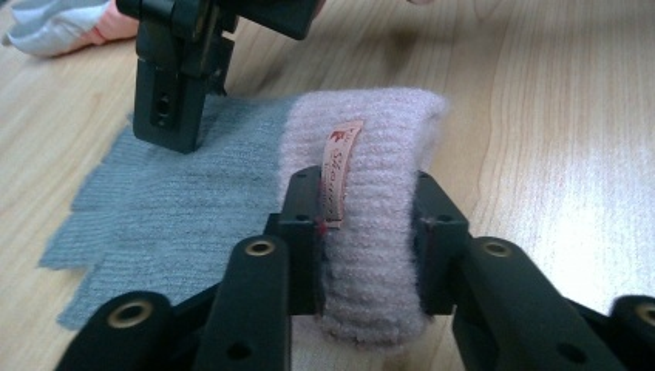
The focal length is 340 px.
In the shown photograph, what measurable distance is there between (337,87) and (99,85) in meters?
0.170

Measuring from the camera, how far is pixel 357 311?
8.4cm

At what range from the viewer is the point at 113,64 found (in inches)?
9.26

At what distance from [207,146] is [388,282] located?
0.101 meters

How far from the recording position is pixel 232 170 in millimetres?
132

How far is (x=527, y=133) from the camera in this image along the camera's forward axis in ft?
0.424

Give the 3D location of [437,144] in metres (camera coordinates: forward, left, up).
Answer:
(0.137, -0.045, 0.017)

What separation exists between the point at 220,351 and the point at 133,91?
21.2 centimetres

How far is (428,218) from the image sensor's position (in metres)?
0.076

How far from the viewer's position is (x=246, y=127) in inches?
5.81

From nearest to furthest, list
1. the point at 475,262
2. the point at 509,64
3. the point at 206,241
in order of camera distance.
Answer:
the point at 475,262
the point at 206,241
the point at 509,64

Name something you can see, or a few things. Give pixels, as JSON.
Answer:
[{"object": "pale pink ribbed cuff", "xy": [371, 232]}]

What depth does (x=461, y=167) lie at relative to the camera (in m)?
0.129

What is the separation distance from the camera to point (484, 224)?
4.57 inches

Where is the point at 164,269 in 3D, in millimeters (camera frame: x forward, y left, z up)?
(113, 55, -28)

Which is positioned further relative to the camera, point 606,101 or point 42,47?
point 42,47

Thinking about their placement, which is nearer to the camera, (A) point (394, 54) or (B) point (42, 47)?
(A) point (394, 54)

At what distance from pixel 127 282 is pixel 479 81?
0.160 metres
